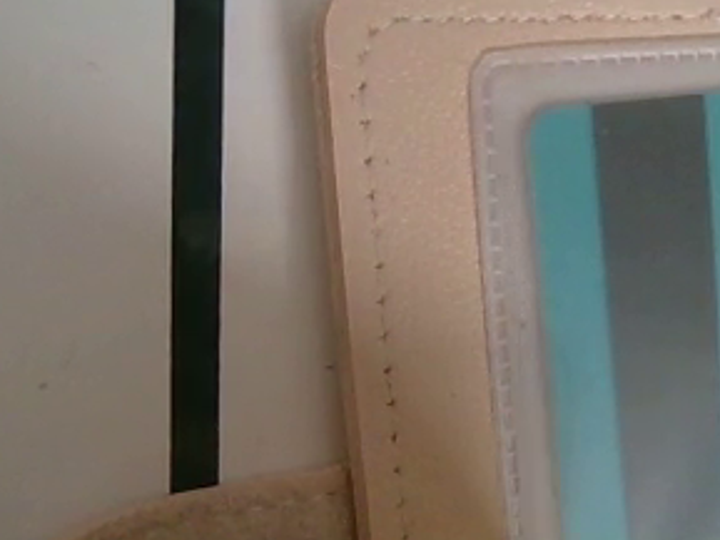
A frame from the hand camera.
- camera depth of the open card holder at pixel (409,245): 0.083 m
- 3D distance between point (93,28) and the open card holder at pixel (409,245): 0.029 m
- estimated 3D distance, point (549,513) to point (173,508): 0.032 m
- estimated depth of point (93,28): 0.079 m
